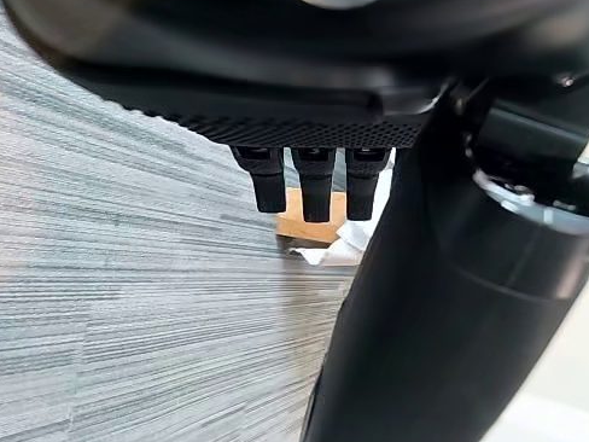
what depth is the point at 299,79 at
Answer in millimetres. about 60 mm
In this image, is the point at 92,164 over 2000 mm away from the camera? no
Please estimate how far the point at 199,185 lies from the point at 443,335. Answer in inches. about 34.5 in
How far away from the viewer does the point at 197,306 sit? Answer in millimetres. about 952 mm
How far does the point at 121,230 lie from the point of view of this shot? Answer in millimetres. about 776 mm
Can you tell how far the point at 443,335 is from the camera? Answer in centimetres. about 6.8 cm
